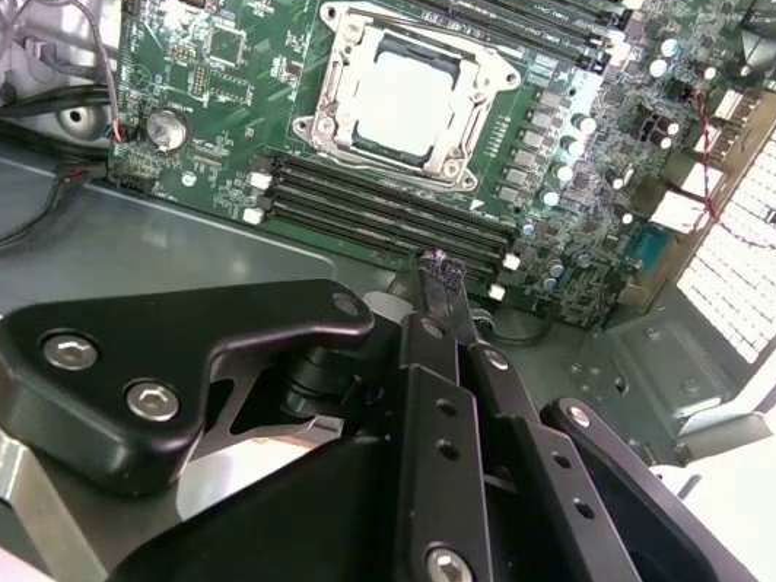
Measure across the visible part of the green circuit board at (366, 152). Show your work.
Real size ≈ 29.7 cm
Opposite edges: (113, 152), (668, 152)
Apparent size = 668 − 113 = 555 px
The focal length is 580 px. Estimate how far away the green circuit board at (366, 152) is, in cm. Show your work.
Depth = focal length × real size / apparent size = 580 × 29.7 / 555 = 31.0 cm
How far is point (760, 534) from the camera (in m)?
0.476
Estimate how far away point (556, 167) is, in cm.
30.7
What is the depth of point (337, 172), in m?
0.310
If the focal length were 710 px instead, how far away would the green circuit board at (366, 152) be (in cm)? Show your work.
Depth = focal length × real size / apparent size = 710 × 29.7 / 555 = 38.0 cm
